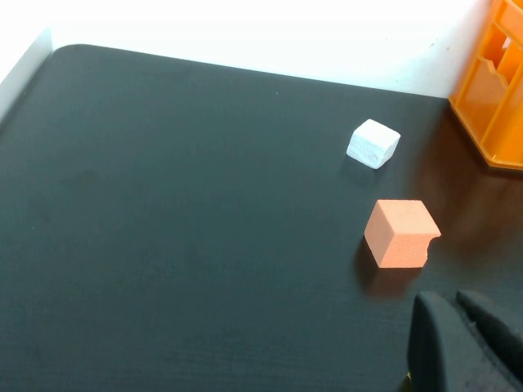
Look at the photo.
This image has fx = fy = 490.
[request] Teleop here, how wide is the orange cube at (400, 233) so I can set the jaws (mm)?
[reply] 58 mm
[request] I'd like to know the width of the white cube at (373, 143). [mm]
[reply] 44 mm
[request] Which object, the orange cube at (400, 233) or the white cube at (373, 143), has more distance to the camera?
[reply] the white cube
